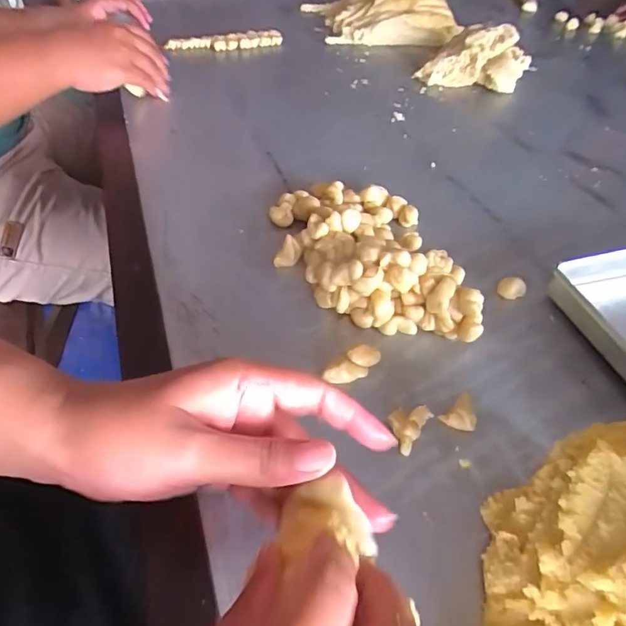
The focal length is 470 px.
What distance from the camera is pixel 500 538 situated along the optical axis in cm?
25.5

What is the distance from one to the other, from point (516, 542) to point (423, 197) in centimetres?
37.5

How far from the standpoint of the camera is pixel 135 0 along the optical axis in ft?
2.504

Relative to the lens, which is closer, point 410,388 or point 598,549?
point 598,549

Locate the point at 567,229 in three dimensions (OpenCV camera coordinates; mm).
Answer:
(247, -81, 450)

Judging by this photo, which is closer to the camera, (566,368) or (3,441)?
(3,441)

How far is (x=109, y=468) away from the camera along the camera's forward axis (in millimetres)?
200

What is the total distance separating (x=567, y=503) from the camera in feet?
0.718

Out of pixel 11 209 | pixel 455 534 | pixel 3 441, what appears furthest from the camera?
pixel 11 209

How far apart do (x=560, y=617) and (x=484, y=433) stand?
0.117 metres

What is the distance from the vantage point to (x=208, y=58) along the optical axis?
828mm

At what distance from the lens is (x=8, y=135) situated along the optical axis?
674 millimetres

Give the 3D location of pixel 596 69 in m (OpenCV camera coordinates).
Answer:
(0.459, -0.394, 0.753)

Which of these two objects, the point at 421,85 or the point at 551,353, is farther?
the point at 421,85

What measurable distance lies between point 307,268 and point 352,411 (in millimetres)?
175

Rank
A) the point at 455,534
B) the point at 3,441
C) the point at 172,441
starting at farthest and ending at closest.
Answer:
the point at 455,534, the point at 3,441, the point at 172,441

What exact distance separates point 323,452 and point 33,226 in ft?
2.049

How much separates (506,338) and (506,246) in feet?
0.397

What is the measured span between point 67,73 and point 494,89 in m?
0.575

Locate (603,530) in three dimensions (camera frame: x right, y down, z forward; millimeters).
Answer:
(127, 95, 203)

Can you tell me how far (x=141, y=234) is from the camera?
0.430m

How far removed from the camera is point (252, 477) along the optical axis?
20.7 centimetres

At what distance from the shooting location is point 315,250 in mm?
402
